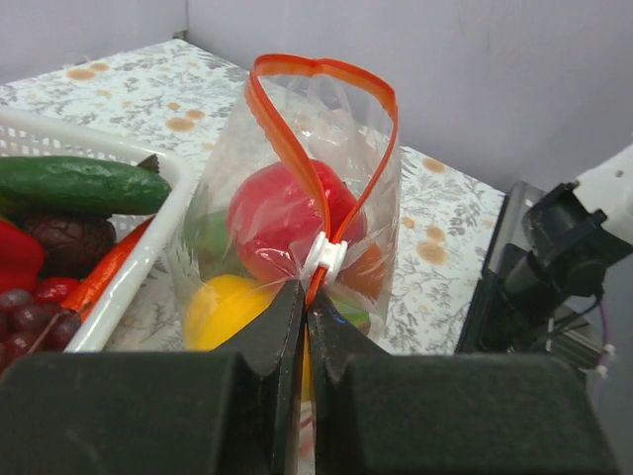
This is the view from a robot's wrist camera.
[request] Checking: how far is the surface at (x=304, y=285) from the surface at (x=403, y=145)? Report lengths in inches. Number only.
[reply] 23.7
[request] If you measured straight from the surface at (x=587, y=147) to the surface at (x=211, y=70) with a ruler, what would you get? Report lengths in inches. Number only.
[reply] 25.7
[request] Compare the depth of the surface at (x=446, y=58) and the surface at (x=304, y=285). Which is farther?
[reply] surface at (x=446, y=58)
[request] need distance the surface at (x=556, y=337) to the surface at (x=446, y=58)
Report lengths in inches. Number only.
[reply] 17.2
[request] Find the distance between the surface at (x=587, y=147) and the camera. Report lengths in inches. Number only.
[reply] 23.2
